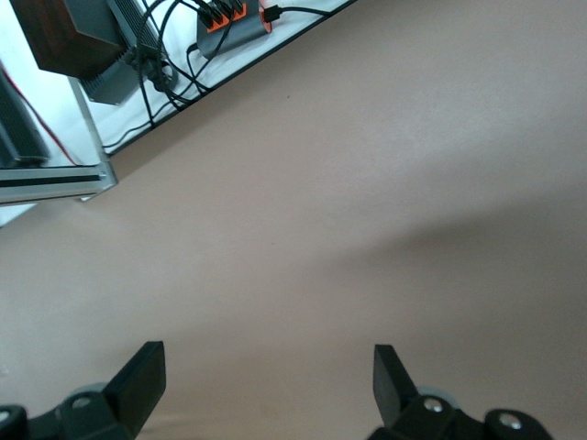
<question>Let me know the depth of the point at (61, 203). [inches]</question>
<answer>25.8 inches</answer>
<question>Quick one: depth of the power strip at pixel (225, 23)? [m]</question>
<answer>0.449 meters</answer>
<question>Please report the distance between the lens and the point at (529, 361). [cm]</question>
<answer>38.4 centimeters</answer>
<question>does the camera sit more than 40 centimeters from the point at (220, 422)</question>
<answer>yes</answer>
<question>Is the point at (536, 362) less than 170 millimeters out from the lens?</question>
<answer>no</answer>
